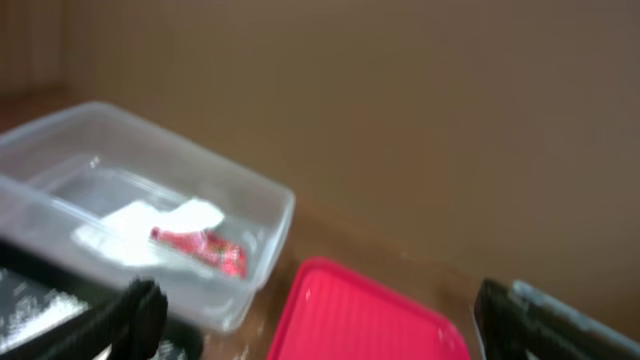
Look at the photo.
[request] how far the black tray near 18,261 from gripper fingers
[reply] ~39.0 cm
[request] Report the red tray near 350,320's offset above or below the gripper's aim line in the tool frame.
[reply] down by 31.7 cm
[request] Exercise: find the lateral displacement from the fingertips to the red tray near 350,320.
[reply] right by 4.4 cm
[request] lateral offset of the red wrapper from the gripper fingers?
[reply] left by 13.4 cm
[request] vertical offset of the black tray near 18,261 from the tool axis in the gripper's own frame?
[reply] down by 14.7 cm
